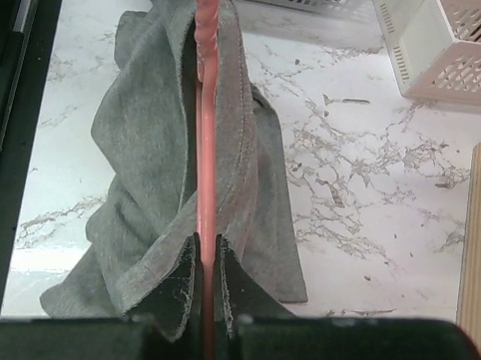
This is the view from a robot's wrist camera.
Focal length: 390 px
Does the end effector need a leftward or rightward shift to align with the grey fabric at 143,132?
left

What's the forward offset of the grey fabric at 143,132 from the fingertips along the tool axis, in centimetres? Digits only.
14.8

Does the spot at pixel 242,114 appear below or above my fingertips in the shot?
above

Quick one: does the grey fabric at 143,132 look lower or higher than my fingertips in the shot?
higher

